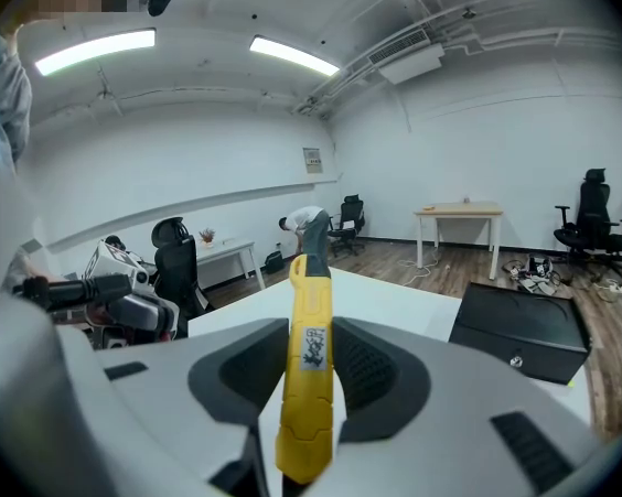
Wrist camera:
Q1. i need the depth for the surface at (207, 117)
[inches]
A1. 75.1 in.

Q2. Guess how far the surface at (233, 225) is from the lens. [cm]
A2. 255.2 cm.

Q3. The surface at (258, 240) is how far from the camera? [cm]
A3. 284.2 cm.

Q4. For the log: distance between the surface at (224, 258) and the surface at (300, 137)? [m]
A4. 2.753 m.

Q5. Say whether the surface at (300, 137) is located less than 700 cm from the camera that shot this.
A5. Yes.

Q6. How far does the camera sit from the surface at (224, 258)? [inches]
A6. 99.1 in.

